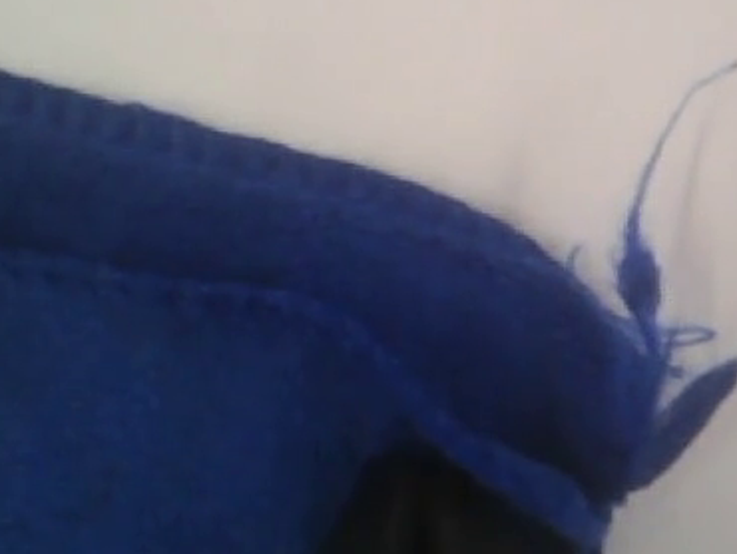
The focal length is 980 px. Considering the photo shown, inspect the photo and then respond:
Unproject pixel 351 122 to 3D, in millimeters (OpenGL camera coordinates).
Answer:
(-2, 20, -129)

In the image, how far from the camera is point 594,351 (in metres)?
0.121

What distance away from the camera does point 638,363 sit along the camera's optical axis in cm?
12.2

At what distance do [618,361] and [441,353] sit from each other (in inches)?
0.87

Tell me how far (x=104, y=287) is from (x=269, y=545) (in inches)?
1.52

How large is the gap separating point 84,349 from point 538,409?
0.058m

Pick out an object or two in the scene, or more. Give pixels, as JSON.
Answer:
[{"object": "loose thread", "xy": [638, 268]}]

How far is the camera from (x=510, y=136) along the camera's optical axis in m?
0.128

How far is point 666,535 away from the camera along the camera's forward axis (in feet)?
0.407

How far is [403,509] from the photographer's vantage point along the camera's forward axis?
0.101m

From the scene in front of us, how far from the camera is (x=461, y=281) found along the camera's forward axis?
122 millimetres

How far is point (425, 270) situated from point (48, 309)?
1.89 inches

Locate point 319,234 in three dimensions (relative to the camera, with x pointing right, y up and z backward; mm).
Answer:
(-6, 5, -123)

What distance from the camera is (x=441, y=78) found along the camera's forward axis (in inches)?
5.06

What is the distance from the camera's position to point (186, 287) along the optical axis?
127mm
